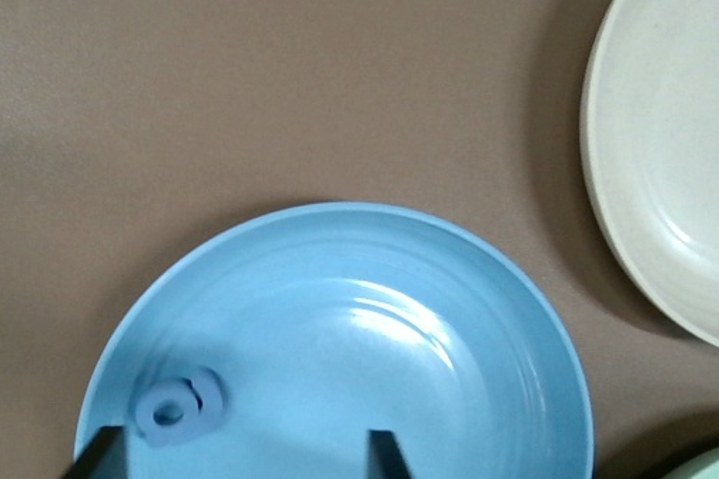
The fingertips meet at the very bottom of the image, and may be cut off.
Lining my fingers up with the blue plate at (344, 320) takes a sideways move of 3.5 cm to the right.
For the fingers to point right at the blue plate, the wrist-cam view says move up.
